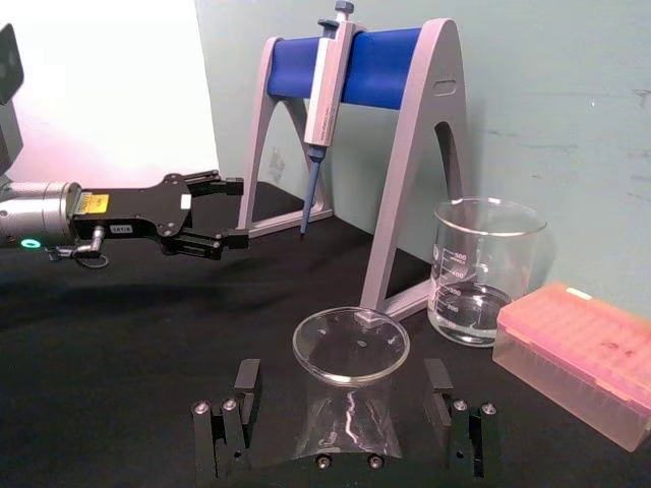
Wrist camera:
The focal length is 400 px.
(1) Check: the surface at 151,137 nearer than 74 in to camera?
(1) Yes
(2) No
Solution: (1)
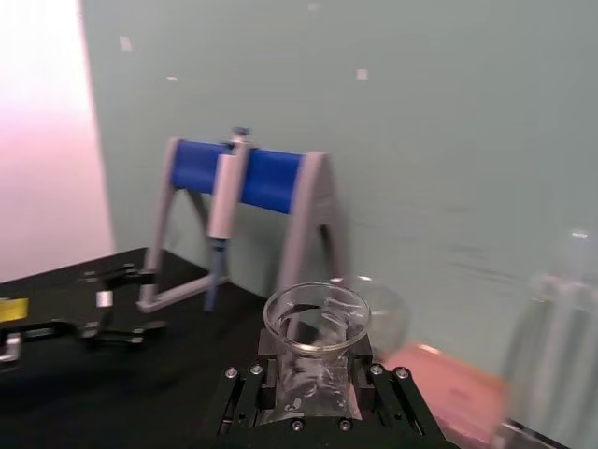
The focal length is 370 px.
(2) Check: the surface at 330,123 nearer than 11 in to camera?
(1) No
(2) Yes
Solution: (1)
